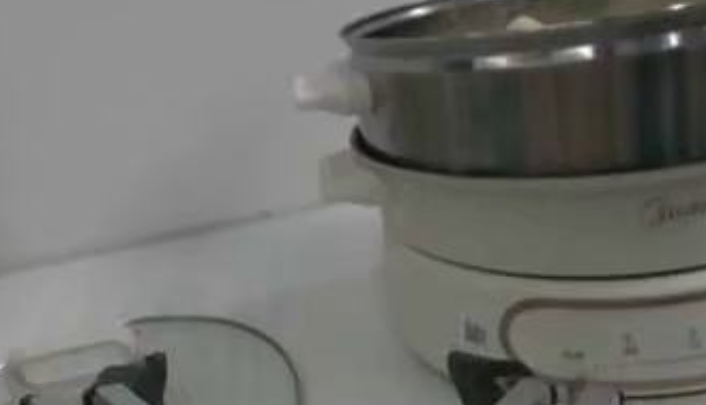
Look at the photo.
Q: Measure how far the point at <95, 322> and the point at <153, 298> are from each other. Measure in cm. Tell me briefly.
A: I'd say 5.7 cm.
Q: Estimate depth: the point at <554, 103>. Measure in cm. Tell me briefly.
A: I'd say 34.1 cm.
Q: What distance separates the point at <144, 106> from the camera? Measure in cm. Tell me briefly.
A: Roughly 74.7 cm from the viewpoint.
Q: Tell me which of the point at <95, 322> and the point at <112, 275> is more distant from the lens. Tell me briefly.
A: I think the point at <112, 275>.
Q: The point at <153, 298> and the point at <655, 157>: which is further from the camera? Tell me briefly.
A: I'd go with the point at <153, 298>.
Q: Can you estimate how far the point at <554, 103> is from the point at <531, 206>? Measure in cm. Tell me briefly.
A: Somewhere around 5.2 cm.
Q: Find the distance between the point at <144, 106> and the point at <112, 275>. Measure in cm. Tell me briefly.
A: Roughly 18.5 cm.
